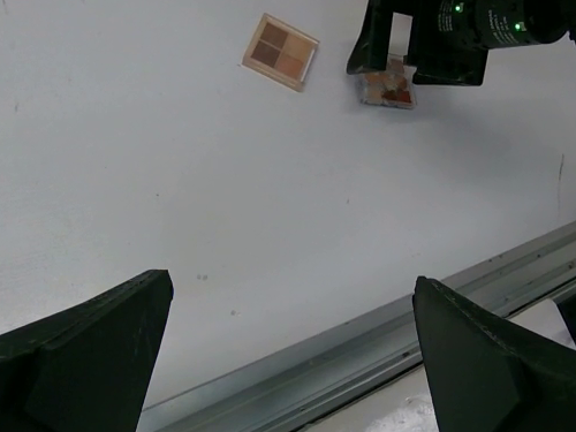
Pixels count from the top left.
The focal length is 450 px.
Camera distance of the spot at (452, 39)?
38.7 cm.
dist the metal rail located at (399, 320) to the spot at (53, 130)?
Close to 35.7 cm.
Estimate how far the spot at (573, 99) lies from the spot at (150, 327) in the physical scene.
About 68.5 cm.
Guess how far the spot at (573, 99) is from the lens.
Roughly 61.9 cm.
